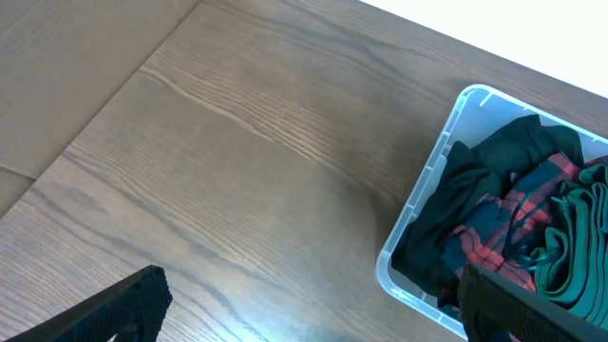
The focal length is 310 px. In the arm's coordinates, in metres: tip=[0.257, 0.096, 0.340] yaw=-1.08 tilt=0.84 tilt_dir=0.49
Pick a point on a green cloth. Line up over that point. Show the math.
Green cloth: pixel (482, 166)
Spot straight below the gripper: (303, 292)
Offset right in the image ≈ 0.205 m
Offset up in the image ≈ 0.136 m
Image right, in the arm's axes = (cos(yaw), sin(yaw)) = (cos(-1.08), sin(-1.08)) = (0.471, -0.882)
Image up, in the arm's axes = (-sin(yaw), cos(yaw)) = (0.882, 0.471)
Move = offset right × image right + offset up × image up = 0.205 × (0.471, -0.882) + 0.136 × (0.882, 0.471) = (0.217, -0.117) m
Target = tip + move = (0.257, 0.096) + (0.217, -0.117) = (0.474, -0.021) m
Length of the move = √(0.217² + (-0.117)²) = 0.247 m
Lined up before the move (within 0.02 m)? 0.247 ≥ 0.02, so no
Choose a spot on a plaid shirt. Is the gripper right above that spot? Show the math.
Plaid shirt: pixel (473, 245)
Spot straight below the gripper: (303, 292)
Offset right in the image ≈ 0.176 m
Offset up in the image ≈ 0.045 m
Image right, in the arm's axes = (cos(yaw), sin(yaw)) = (cos(-1.08), sin(-1.08)) = (0.471, -0.882)
Image up, in the arm's axes = (-sin(yaw), cos(yaw)) = (0.882, 0.471)
Move = offset right × image right + offset up × image up = 0.176 × (0.471, -0.882) + 0.045 × (0.882, 0.471) = (0.123, -0.134) m
Target = tip + move = (0.257, 0.096) + (0.123, -0.134) = (0.380, -0.038) m
Length of the move = √(0.123² + (-0.134)²) = 0.182 m
Lined up (within 0.02 m)? 0.182 ≥ 0.02, so no
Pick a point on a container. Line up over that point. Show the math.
Container: pixel (486, 108)
Spot straight below the gripper: (303, 292)
Offset right in the image ≈ 0.231 m
Offset up in the image ≈ 0.219 m
Image right, in the arm's axes = (cos(yaw), sin(yaw)) = (cos(-1.08), sin(-1.08)) = (0.471, -0.882)
Image up, in the arm's axes = (-sin(yaw), cos(yaw)) = (0.882, 0.471)
Move = offset right × image right + offset up × image up = 0.231 × (0.471, -0.882) + 0.219 × (0.882, 0.471) = (0.302, -0.101) m
Target = tip + move = (0.257, 0.096) + (0.302, -0.101) = (0.559, -0.005) m
Length of the move = √(0.302² + (-0.101)²) = 0.318 m
Lined up before the move (within 0.02 m)? 0.318 ≥ 0.02, so no
